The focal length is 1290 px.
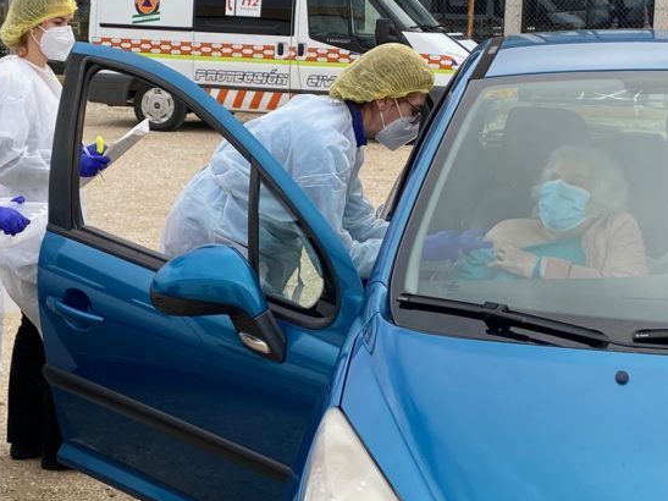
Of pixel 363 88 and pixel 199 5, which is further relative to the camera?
pixel 199 5

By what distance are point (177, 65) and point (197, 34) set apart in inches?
17.4

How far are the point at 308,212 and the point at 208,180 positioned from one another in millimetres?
723

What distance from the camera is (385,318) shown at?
8.31ft

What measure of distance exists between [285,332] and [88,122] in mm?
14008

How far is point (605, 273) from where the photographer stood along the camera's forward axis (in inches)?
104

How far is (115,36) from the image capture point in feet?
51.0

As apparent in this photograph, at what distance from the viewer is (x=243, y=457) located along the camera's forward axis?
10.3 feet

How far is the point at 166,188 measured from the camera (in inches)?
460

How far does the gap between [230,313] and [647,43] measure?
1.34 m

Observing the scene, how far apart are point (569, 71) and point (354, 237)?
40.5 inches

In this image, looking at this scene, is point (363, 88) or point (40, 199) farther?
point (40, 199)

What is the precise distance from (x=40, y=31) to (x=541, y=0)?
16.7m

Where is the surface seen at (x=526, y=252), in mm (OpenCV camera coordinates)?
(412, 4, 2768)

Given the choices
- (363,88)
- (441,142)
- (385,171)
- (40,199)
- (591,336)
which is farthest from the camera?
(385,171)

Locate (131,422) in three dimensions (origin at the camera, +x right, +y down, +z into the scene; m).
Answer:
(-0.53, 0.45, 3.34)

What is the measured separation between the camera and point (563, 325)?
7.96ft

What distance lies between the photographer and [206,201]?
3649mm

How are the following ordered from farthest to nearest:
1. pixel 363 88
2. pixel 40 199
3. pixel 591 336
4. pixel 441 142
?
pixel 40 199
pixel 363 88
pixel 441 142
pixel 591 336

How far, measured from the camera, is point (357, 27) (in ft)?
48.5

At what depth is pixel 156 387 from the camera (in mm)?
3261

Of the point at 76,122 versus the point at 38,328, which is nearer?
the point at 76,122

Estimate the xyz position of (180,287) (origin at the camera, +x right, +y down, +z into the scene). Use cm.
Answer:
(-32, 8, 272)
